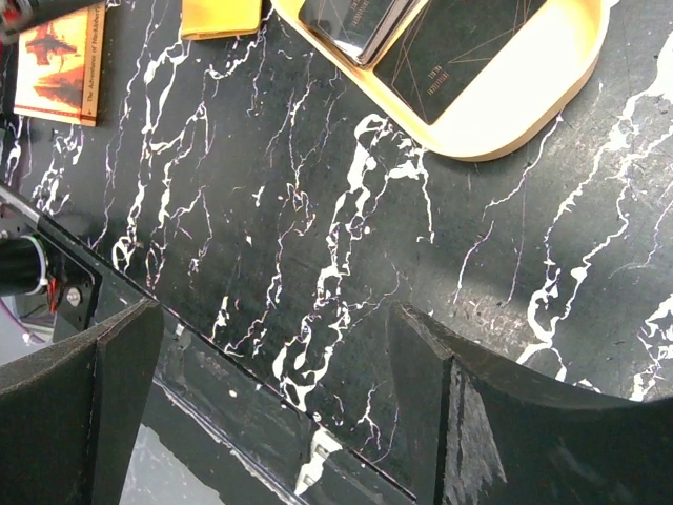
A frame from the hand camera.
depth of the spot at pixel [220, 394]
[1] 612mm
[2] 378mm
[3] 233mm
[2]
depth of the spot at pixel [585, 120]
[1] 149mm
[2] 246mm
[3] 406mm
[2]
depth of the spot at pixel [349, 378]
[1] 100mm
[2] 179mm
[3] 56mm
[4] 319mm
[4]
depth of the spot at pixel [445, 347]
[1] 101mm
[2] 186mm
[1]
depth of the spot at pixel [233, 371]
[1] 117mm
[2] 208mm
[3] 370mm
[3]
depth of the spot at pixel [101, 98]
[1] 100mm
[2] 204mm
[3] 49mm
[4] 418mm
[4]
